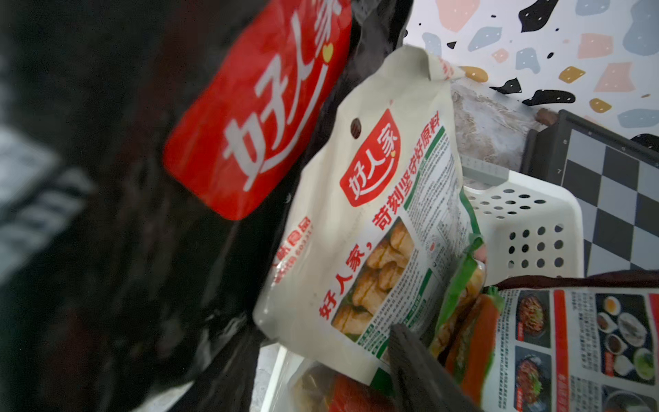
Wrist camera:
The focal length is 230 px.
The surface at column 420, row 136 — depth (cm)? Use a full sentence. The distance between the lens and the surface at column 420, row 136 is 14.4 cm.
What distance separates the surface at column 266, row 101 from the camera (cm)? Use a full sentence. The range from the camera to the surface at column 266, row 101 is 6.5 cm.
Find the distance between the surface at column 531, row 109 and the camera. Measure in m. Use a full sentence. The surface at column 531, row 109 is at a depth of 0.354 m.
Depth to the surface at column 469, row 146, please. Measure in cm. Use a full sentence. Relative to the camera, the surface at column 469, row 146 sits at a depth of 30.6 cm.
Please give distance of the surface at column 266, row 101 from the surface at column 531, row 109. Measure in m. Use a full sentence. distance from the surface at column 266, row 101 to the surface at column 531, row 109 is roughly 0.455 m
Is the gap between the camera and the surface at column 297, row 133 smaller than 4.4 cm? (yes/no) No
